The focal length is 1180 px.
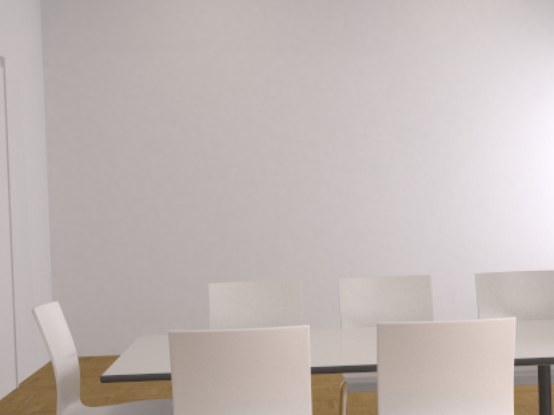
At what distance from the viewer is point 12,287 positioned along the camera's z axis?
347 inches

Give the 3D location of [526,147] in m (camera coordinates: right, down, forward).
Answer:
(2.21, -0.53, 10.39)

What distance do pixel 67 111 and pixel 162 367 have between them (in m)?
6.18

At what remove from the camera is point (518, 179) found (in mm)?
10388

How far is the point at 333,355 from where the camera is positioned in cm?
468

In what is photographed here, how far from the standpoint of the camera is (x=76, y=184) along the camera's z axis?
34.1ft

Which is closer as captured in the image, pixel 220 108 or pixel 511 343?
pixel 511 343

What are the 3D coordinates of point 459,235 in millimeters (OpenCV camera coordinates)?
(1618, 248, 10395)

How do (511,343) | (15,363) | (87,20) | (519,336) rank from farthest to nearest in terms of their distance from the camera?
(87,20) > (15,363) > (519,336) > (511,343)

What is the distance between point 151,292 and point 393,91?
2758 mm

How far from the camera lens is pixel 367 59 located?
10.4m

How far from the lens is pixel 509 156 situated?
1039 centimetres

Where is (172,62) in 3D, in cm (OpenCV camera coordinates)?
(-90, -127, 1038)

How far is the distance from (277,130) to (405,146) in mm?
1135

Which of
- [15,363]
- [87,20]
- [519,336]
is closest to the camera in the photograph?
[519,336]

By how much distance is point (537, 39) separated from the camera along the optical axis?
1037cm

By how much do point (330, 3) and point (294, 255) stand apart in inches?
87.9

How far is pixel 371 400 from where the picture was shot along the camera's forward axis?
7.65 metres

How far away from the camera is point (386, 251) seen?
1040 cm

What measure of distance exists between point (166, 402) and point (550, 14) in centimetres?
651

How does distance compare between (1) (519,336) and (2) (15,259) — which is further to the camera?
(2) (15,259)

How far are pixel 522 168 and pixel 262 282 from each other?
4.94m
